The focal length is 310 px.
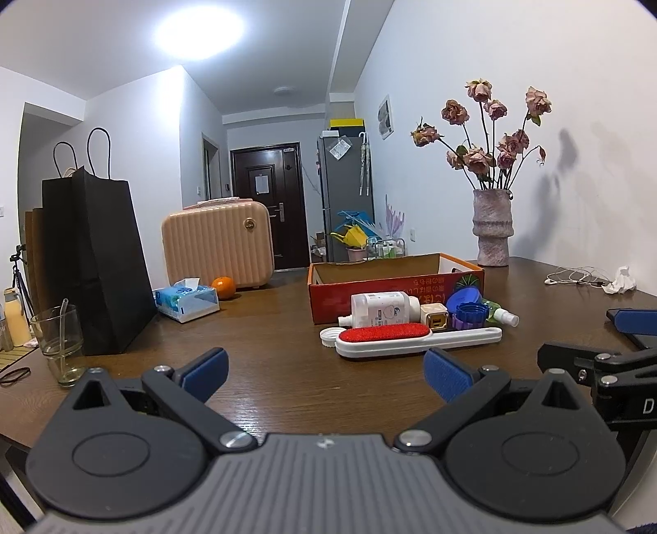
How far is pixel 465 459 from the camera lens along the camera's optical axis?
49 mm

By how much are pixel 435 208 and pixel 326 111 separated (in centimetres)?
328.7

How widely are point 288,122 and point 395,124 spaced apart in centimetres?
299.2

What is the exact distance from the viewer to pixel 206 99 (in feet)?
11.305

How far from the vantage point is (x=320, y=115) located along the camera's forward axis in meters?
4.528

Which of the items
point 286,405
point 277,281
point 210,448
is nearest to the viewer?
point 210,448

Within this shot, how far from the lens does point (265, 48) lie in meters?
2.496

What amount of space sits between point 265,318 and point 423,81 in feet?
5.676

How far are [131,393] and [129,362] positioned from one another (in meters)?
0.417

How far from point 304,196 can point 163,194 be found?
265.7 cm

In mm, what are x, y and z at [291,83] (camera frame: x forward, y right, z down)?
(3480, -470, -2528)

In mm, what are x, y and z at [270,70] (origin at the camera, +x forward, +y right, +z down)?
(3025, -677, -2431)

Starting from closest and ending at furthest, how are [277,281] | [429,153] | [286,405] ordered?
[286,405] < [277,281] < [429,153]

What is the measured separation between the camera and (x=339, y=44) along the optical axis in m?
2.328

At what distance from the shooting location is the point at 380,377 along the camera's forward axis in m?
0.339

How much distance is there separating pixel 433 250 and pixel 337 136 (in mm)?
1986

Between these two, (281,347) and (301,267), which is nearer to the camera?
(281,347)

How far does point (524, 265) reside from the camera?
0.826 m

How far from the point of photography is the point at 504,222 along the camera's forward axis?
31.62 inches

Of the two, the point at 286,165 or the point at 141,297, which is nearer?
the point at 141,297

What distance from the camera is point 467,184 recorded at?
1328mm

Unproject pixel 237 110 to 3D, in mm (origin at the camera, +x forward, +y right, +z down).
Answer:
(4181, -1414, -2564)
